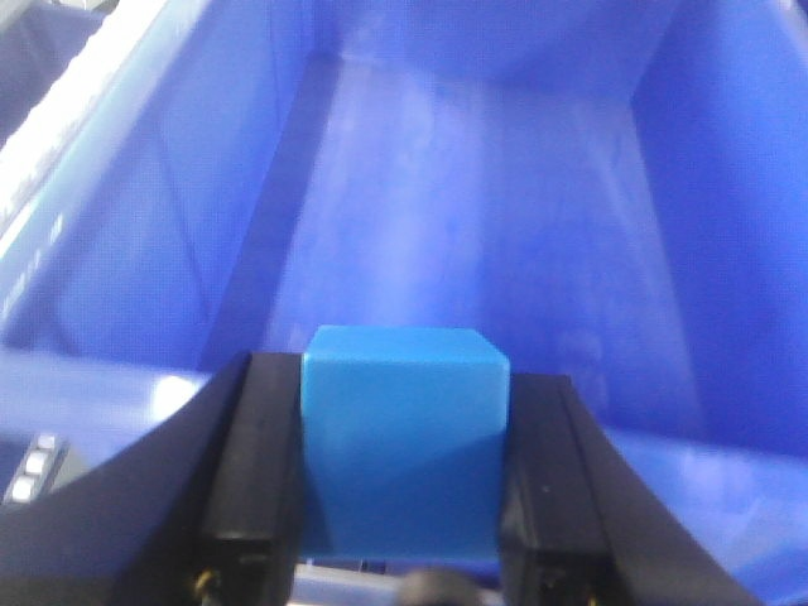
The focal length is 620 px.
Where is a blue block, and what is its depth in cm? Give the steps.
Position in the image: (405, 404)
Edges: (305, 441), (502, 445)
Size in the image = √((502 − 305)² + (445 − 441)²) = 197 px
Physical size ≈ 3.1 cm
Distance from the camera = focal length × physical size ÷ size in the image = 620 × 3.1 ÷ 197 = 9.8 cm
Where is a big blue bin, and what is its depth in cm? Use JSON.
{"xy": [568, 179], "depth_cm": 51.7}
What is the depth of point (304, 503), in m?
0.100
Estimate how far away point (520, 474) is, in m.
0.087
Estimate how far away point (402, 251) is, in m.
0.447
